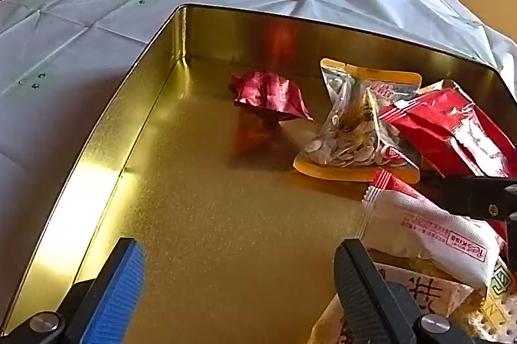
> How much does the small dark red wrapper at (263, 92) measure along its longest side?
6.4 centimetres.
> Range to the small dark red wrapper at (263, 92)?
26.6 centimetres.
